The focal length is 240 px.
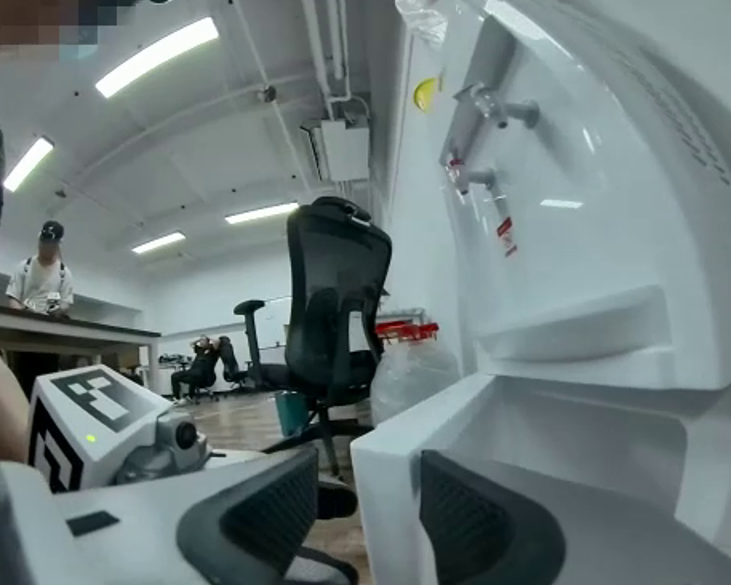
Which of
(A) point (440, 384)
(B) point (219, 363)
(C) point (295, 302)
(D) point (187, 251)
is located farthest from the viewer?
(D) point (187, 251)

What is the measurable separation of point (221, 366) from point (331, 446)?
3822 mm

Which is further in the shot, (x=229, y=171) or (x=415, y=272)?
(x=229, y=171)

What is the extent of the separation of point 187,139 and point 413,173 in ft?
9.69

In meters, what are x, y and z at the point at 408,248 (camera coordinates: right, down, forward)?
(0.388, -0.403, 2.184)

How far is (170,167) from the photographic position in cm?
281.6

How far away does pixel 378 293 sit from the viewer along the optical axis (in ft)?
3.52

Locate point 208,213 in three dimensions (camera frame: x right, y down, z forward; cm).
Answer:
(-276.3, -147.6, 389.2)

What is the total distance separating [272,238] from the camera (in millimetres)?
4778

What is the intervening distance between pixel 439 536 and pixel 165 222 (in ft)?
17.90

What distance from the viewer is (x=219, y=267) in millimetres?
4626

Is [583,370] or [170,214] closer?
[583,370]

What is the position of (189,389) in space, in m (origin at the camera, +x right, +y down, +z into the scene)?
(-2.951, 1.504, 3.306)

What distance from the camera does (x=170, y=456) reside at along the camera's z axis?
0.312 ft

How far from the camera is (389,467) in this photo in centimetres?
8.4

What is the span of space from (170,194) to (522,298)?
478.1 centimetres

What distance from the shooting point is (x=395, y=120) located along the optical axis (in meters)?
1.92

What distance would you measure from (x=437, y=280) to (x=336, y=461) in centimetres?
111.8

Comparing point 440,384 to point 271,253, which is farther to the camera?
point 271,253

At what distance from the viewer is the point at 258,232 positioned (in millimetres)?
4584

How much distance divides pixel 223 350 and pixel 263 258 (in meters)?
1.94

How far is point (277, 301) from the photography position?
14.031 ft

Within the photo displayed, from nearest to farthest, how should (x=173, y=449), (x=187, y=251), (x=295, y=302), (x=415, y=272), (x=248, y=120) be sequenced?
(x=173, y=449) < (x=295, y=302) < (x=415, y=272) < (x=248, y=120) < (x=187, y=251)
